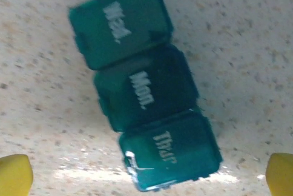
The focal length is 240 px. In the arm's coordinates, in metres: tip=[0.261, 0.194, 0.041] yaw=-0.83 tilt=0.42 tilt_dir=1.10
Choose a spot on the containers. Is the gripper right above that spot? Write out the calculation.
Containers: pixel (145, 85)
Going straight down, the gripper lands at: (151, 157)
Offset right in the image ≈ -0.003 m
Offset up in the image ≈ 0.031 m
Image right, in the arm's axes = (cos(yaw), sin(yaw)) = (cos(-0.83), sin(-0.83)) = (0.675, -0.738)
Image up, in the arm's axes = (-sin(yaw), cos(yaw)) = (0.738, 0.675)
Move = offset right × image right + offset up × image up = -0.003 × (0.675, -0.738) + 0.031 × (0.738, 0.675) = (0.021, 0.023) m
Goal = tip + move = (0.261, 0.194) + (0.021, 0.023) = (0.282, 0.217) m
Distance to move = √(0.021² + 0.023²) = 0.031 m
Lined up (within 0.02 m)? 0.031 ≥ 0.02, so no
